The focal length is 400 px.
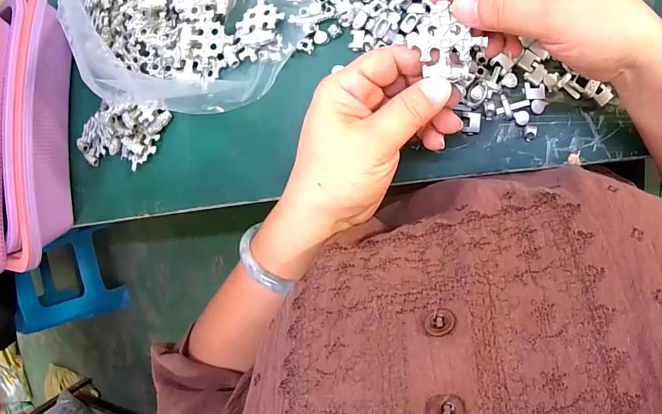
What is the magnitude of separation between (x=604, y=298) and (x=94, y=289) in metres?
1.447

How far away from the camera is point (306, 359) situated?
0.546ft

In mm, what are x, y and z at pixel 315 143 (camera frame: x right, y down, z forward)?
(-9, -33, 209)

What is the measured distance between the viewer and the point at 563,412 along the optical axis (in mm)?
113

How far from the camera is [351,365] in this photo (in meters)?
0.154

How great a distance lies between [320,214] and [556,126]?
178 millimetres

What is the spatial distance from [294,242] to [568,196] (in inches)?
5.92

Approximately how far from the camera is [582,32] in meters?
0.140

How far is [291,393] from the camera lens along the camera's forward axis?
0.521 ft

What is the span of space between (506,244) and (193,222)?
111.1cm

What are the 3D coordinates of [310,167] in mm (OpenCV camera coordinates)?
(-11, -21, 210)

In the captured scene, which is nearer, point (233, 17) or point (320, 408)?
point (320, 408)

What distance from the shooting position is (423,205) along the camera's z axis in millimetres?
270

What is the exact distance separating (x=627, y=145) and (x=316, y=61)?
0.811ft

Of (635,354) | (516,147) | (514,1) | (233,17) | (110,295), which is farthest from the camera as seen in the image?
(110,295)

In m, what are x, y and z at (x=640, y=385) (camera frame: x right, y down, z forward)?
(0.110, 0.069, 0.103)

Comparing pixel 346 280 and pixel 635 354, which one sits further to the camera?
pixel 346 280

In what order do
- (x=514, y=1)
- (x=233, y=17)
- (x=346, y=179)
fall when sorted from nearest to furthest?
(x=514, y=1) → (x=346, y=179) → (x=233, y=17)

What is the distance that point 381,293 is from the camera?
172 millimetres

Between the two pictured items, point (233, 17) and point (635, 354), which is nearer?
point (635, 354)

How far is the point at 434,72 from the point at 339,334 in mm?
140

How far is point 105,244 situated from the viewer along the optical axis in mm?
1238

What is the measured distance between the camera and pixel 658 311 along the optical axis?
0.113 m
